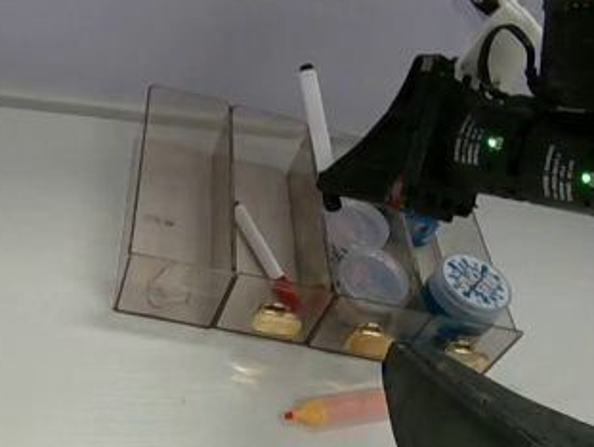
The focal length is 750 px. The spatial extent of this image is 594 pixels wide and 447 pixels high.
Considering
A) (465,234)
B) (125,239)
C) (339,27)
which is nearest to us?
(125,239)

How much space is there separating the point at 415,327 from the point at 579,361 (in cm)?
20.5

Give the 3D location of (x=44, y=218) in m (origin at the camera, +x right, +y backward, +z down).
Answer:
(-0.208, -0.597, -0.004)

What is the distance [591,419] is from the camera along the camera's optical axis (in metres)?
0.665

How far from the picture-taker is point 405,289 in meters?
0.623

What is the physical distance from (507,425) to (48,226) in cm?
54.3

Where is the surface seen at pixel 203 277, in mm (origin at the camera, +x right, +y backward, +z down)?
(-69, -539, 40)

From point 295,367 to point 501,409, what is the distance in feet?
1.595

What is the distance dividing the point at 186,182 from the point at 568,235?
433 mm

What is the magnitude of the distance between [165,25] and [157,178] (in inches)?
5.88

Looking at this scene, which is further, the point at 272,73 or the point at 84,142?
the point at 272,73

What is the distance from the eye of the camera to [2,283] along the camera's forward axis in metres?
0.535

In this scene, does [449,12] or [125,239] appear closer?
[125,239]

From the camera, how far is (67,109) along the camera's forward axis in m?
0.713

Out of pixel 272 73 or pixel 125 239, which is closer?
pixel 125 239

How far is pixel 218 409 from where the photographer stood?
52.8cm

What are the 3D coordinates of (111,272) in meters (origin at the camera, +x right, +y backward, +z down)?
(-0.148, -0.583, 0.039)

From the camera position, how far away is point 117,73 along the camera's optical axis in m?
0.736

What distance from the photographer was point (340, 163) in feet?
1.787

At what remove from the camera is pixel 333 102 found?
0.838m

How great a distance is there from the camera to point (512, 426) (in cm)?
9.9

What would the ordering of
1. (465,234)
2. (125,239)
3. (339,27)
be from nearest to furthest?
1. (125,239)
2. (465,234)
3. (339,27)

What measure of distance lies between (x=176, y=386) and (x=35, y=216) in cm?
19.0
